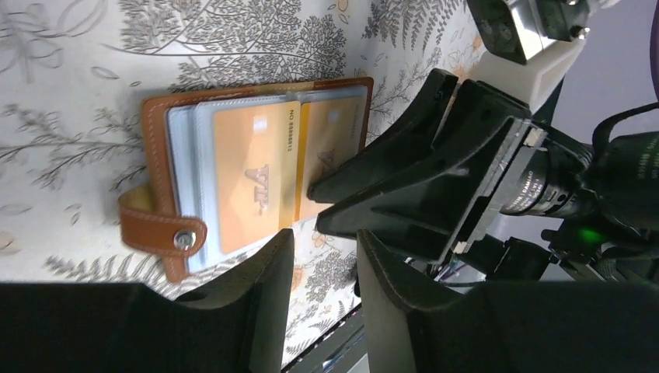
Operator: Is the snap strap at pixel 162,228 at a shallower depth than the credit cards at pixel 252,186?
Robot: Yes
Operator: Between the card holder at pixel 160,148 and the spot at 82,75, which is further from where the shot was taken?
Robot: card holder at pixel 160,148
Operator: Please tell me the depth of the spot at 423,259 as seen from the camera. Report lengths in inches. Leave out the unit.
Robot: 8.2
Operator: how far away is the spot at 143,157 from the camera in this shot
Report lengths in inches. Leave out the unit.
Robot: 6.0
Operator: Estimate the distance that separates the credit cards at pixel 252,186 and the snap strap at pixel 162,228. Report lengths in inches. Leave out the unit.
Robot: 2.2
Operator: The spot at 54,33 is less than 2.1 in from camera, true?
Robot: No
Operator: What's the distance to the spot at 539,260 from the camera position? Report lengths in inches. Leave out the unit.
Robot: 18.7
